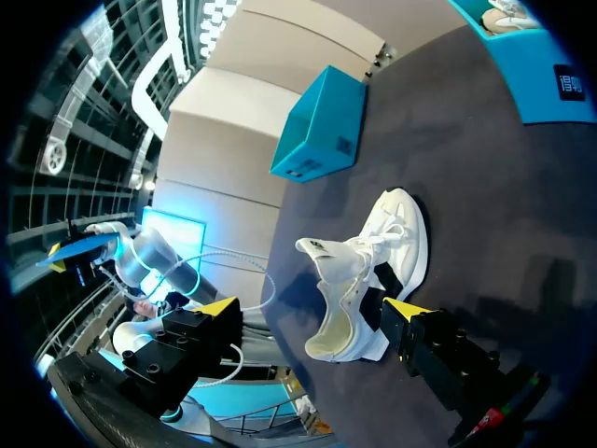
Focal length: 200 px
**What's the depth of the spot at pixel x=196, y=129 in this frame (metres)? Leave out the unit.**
1.360

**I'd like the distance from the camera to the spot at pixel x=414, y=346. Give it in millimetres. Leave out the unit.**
64

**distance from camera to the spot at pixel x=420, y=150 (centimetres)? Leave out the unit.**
29.2

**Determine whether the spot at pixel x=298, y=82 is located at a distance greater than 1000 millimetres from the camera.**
yes

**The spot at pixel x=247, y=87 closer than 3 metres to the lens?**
yes

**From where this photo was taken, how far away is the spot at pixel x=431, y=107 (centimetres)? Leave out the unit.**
26.8

